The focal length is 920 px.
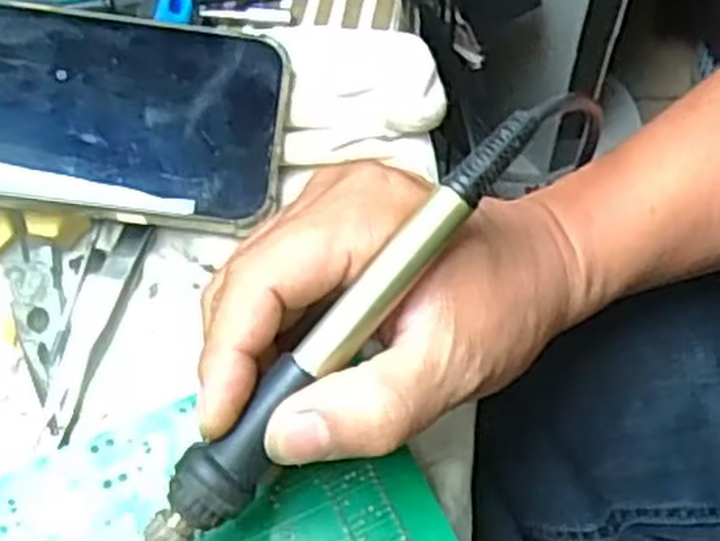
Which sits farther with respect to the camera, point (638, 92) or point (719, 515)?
point (638, 92)

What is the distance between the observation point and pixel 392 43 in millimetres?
380

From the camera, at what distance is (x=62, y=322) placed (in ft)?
1.032

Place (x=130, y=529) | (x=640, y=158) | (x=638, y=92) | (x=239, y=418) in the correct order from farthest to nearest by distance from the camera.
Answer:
(x=638, y=92) > (x=640, y=158) > (x=130, y=529) > (x=239, y=418)

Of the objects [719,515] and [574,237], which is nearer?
[574,237]

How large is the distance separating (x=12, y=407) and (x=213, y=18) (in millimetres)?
186

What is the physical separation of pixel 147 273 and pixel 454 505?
13.5 cm

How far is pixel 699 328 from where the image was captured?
14.64 inches

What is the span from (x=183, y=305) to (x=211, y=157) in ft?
0.174

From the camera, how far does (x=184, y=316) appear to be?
32.2 cm

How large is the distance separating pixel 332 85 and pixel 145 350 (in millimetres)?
124

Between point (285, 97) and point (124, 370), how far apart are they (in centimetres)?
11.7

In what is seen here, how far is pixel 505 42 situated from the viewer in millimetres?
837

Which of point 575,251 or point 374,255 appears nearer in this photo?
point 374,255

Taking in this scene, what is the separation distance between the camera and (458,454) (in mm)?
316

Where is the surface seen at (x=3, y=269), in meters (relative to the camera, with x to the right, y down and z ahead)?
(-0.126, 0.000, 0.324)

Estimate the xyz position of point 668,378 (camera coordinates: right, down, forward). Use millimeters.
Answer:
(124, 44, 369)

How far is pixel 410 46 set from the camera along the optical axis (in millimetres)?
380

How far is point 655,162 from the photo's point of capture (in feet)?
1.034

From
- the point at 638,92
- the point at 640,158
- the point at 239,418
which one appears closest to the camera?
the point at 239,418

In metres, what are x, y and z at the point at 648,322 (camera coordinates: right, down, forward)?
(0.117, 0.021, 0.371)

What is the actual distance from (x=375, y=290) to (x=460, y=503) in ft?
0.315

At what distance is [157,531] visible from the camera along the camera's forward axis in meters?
0.254
